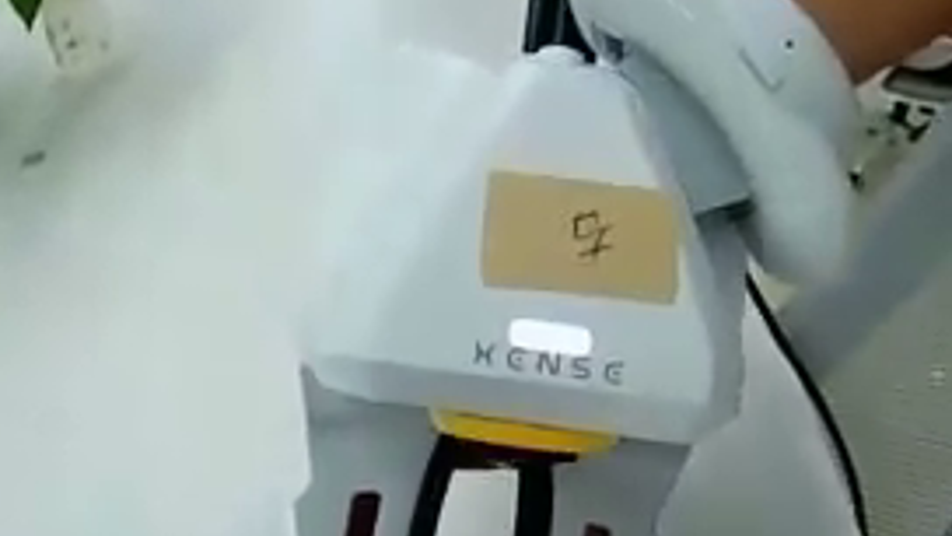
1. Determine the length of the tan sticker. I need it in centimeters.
2.5 cm
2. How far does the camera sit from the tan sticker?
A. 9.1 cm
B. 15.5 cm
A
